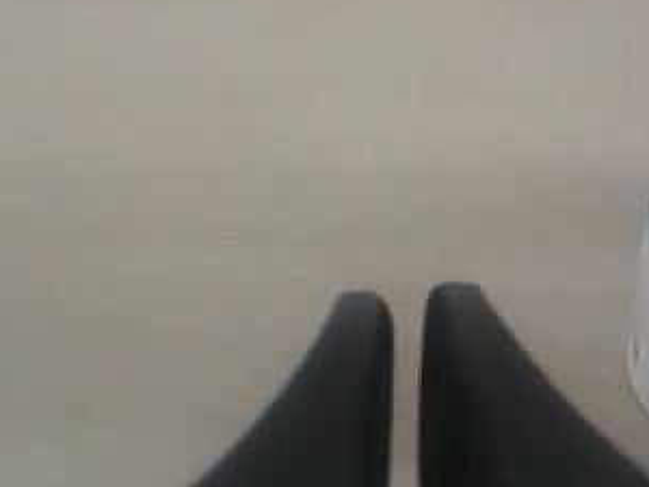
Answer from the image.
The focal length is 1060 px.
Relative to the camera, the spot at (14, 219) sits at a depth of 438 millimetres.
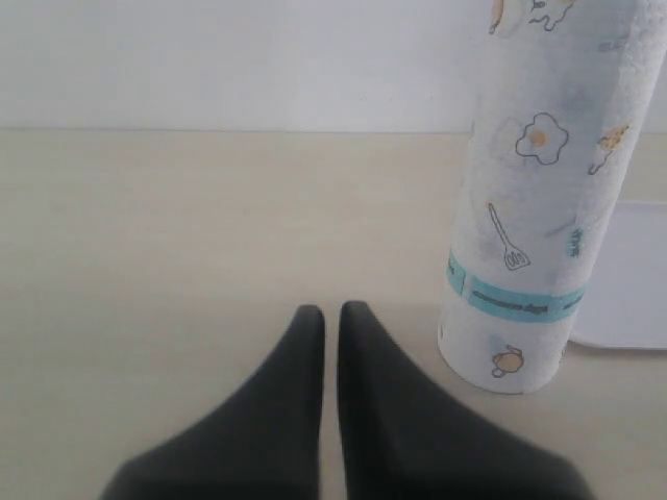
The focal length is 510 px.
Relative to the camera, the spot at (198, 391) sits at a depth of 324 millimetres.
